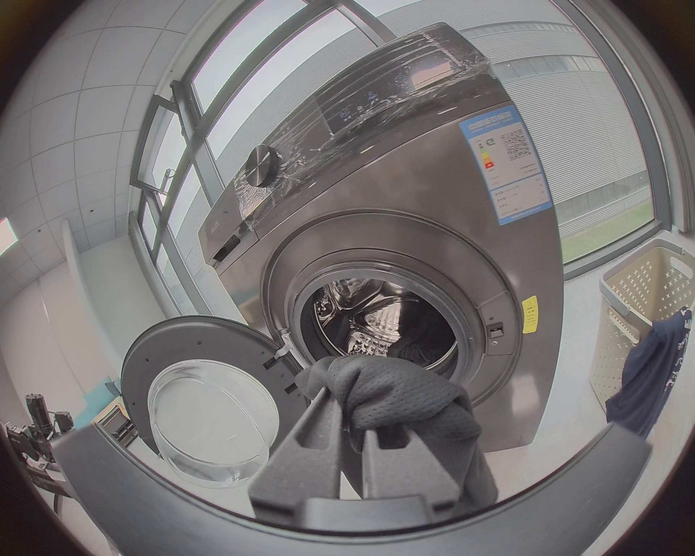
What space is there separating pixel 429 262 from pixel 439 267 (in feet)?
0.04

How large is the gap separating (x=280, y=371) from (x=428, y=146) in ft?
1.47

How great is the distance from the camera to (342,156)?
0.612ft

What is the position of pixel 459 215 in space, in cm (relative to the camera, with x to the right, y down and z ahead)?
(11.6, -6.5, 17.2)

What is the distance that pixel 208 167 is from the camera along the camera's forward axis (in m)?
1.19

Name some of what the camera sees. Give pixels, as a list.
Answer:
- laundry basket (637, 290)

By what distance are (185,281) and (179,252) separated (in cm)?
43.3

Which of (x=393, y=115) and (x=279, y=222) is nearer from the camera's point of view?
(x=393, y=115)

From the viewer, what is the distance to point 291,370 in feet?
1.23

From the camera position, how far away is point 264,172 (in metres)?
0.22

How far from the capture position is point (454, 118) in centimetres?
13.1

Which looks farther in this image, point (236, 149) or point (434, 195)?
point (236, 149)

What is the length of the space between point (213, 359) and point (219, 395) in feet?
0.24

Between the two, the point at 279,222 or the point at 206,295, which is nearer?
the point at 279,222

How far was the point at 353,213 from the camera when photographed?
21.7 cm

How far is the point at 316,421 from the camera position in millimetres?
62

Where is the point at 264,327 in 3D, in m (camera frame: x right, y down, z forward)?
(-0.193, 0.113, 0.404)

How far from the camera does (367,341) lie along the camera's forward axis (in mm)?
639
